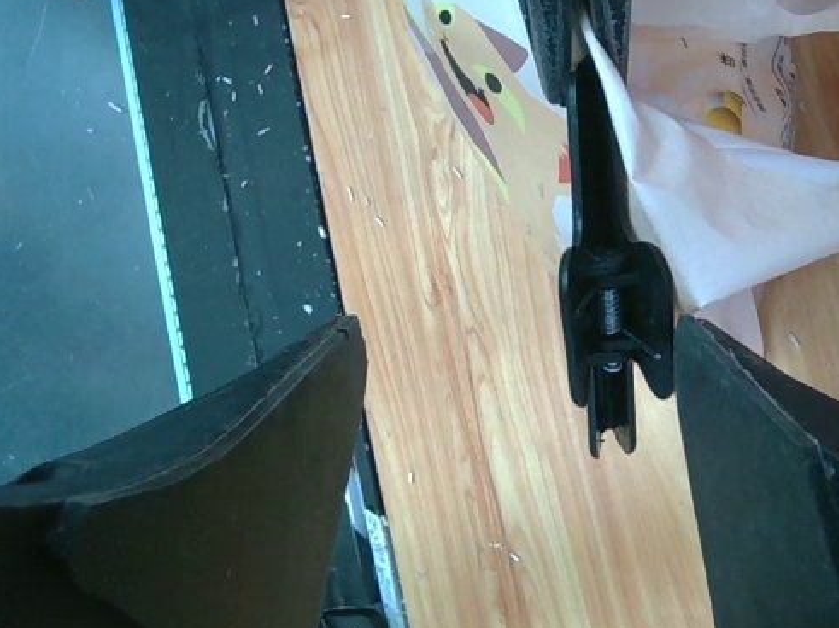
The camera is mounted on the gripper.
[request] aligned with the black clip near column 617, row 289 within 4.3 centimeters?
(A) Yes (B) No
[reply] A
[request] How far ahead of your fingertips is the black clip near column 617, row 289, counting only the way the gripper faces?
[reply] 1.3 centimeters
